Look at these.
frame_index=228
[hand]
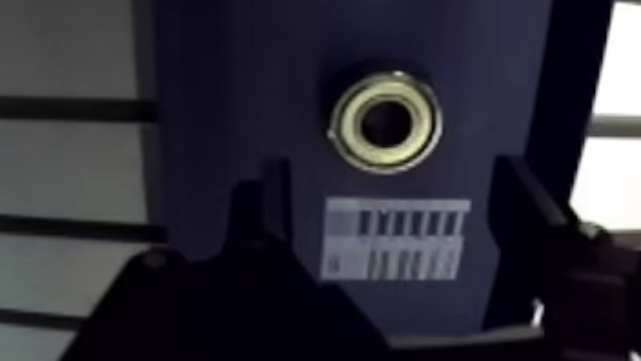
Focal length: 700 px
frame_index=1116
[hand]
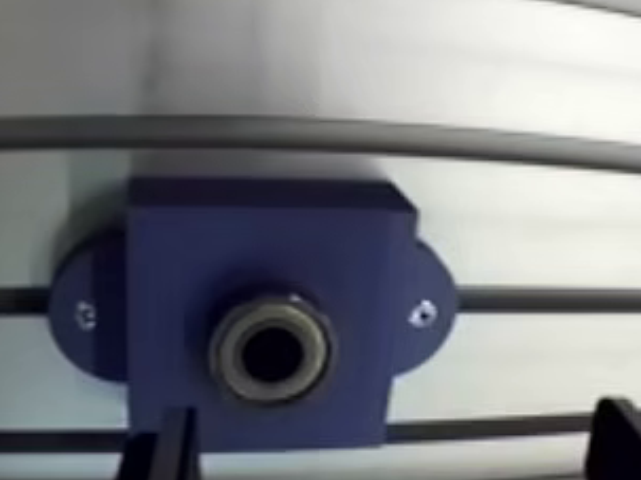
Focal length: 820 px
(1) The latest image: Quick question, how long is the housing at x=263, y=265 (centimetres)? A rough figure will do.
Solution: 12
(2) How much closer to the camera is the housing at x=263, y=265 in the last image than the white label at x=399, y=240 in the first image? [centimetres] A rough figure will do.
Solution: 3
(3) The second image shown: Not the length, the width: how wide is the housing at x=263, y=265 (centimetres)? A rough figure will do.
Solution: 8
